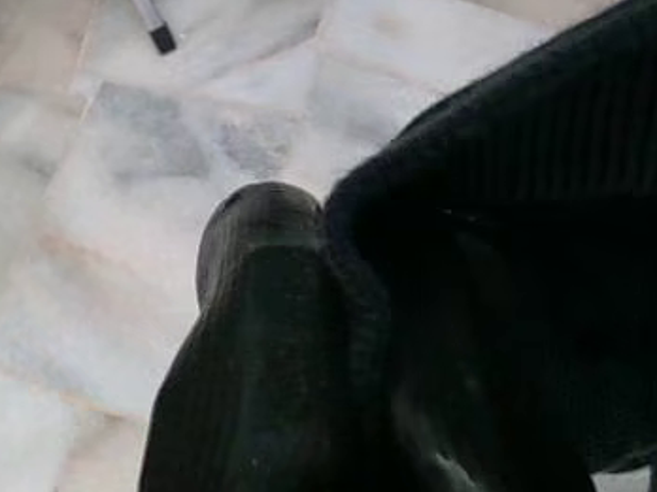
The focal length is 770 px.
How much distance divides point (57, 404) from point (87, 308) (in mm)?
103

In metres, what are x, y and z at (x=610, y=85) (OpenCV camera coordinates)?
(0.023, -0.013, 0.062)

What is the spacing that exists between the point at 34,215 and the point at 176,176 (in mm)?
177

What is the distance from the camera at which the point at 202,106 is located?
87.3cm

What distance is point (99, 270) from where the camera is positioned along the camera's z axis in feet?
2.727

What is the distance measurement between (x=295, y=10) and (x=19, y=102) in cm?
36.6

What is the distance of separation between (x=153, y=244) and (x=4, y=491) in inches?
11.50

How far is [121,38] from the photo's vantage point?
928 mm

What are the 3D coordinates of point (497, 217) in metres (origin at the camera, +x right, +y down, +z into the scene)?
(0.016, -0.003, 0.073)

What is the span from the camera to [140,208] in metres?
0.845

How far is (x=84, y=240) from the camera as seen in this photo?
33.28 inches

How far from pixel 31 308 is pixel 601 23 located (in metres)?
0.851

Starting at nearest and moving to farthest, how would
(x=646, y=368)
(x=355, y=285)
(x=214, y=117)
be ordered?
(x=355, y=285)
(x=646, y=368)
(x=214, y=117)

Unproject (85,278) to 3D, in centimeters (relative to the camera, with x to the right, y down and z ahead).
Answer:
(-26.8, 3.5, 83.2)

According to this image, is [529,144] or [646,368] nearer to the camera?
[529,144]

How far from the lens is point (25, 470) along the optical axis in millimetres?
783

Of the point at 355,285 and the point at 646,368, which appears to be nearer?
the point at 355,285

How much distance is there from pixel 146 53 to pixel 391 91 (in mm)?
312

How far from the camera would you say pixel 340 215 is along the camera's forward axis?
0.210ft

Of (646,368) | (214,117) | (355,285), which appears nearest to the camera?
(355,285)

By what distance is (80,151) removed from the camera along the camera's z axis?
88.2 centimetres

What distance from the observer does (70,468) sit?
30.63 inches
